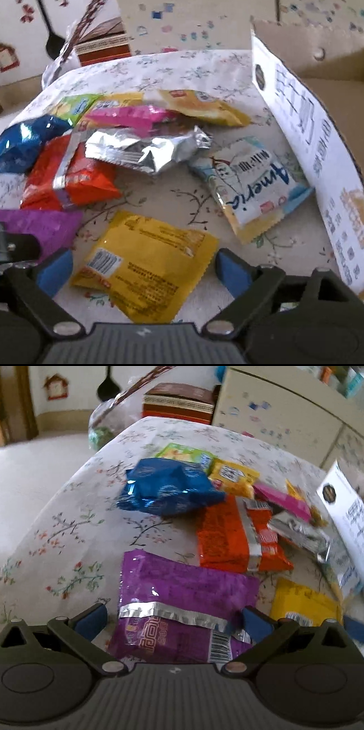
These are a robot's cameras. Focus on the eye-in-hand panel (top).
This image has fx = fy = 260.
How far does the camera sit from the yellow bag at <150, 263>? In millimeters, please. 141 millimeters.
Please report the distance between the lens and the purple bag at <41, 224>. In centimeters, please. 16.6 centimeters.
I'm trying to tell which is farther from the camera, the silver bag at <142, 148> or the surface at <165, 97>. The surface at <165, 97>.
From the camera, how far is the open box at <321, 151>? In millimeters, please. 152 millimeters.
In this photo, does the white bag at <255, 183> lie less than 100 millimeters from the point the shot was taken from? No.
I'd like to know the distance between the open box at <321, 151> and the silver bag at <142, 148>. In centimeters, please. 11.9 centimeters.
